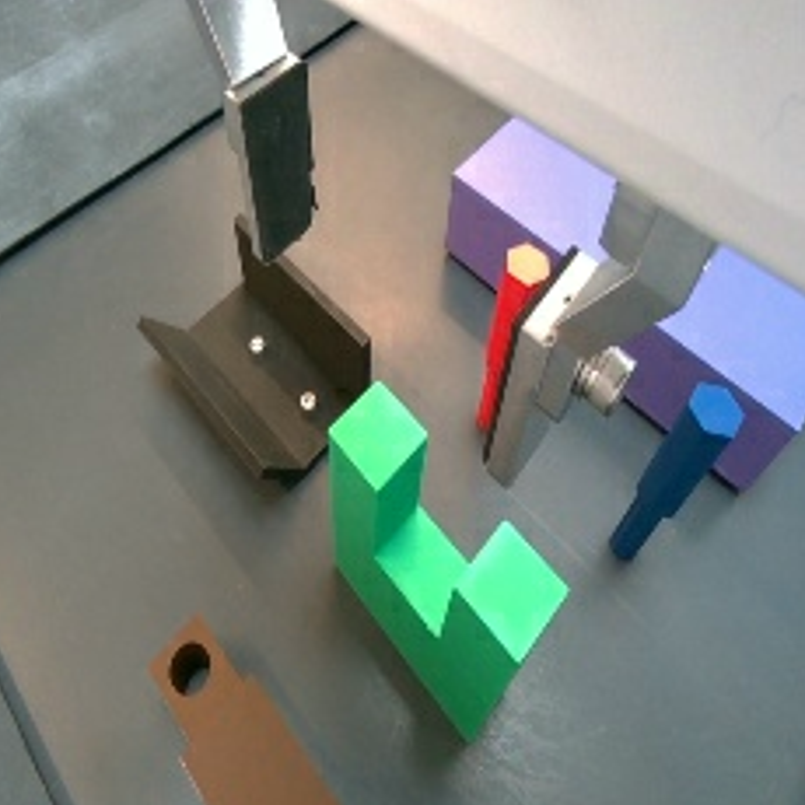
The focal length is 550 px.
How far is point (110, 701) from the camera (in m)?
0.28
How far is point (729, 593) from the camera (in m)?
0.30
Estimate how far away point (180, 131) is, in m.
0.47
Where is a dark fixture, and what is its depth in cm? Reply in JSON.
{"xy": [257, 365], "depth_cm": 36.4}
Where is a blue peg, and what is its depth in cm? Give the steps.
Location: (670, 470)
Opposite edges: (626, 559), (730, 388)
Size in pixels = √((730 − 626)² + (559 − 388)²) = 200 px
Real size ≈ 9.7 cm
Depth = focal length × real size ÷ size in pixels = 550 × 9.7 ÷ 200 = 26.7 cm
